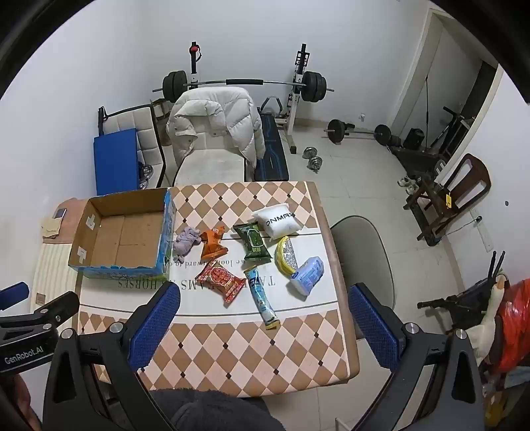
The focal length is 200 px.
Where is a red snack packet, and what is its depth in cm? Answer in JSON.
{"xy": [214, 274], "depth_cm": 50.7}
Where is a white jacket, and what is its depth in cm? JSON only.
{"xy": [229, 108], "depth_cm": 104.8}
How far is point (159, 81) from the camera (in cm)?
153.0
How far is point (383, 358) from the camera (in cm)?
6.7
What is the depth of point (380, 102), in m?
1.995
